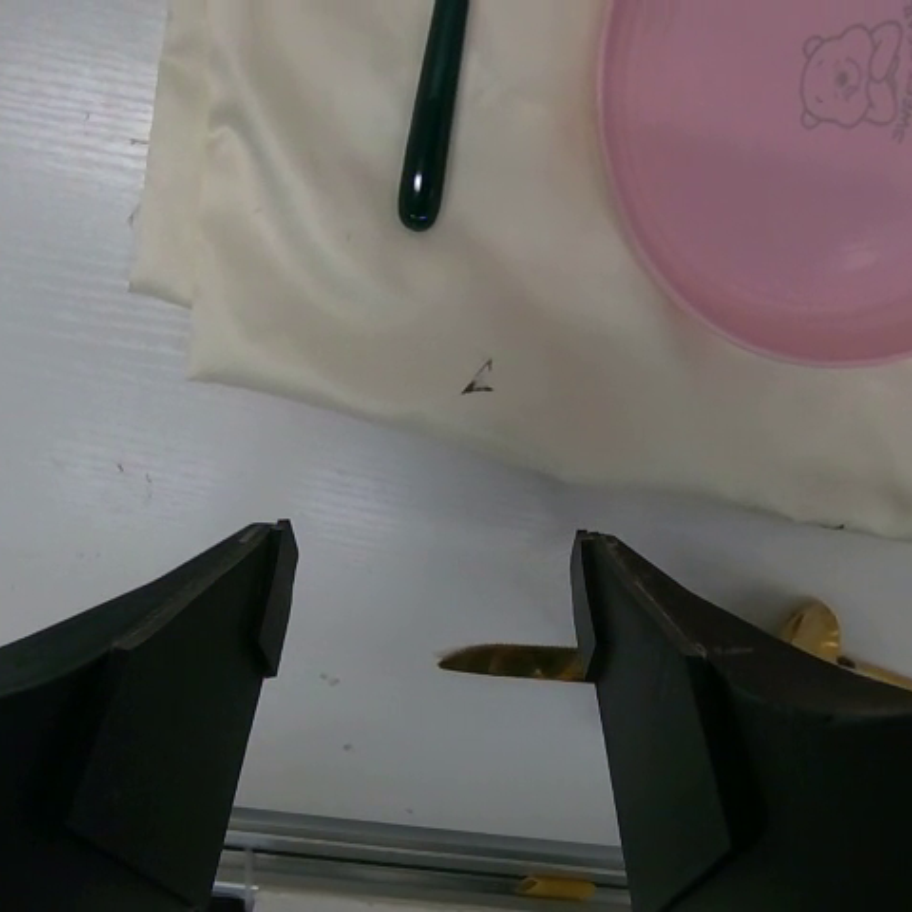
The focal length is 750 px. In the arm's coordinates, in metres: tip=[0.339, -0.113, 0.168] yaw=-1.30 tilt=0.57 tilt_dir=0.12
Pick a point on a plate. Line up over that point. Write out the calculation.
Plate: at (840, 171)
Spot straight below the gripper: (409, 398)
Offset right in the image: about 0.161 m
Offset up in the image: about 0.079 m
Image right, in the arm's axes = (cos(yaw), sin(yaw)) = (cos(-1.30), sin(-1.30)) = (0.267, -0.964)
Image up, in the arm's axes = (-sin(yaw), cos(yaw)) = (0.964, 0.267)
Move = offset right * image right + offset up * image up = 0.161 * (0.267, -0.964) + 0.079 * (0.964, 0.267) = (0.119, -0.134) m
Target = tip + move = (0.339, -0.113) + (0.119, -0.134) = (0.458, -0.247) m
Length of the move = sqrt(0.119^2 + (-0.134)^2) = 0.179 m
Already lined up (within 0.02 m)? 0.179 >= 0.02, so no
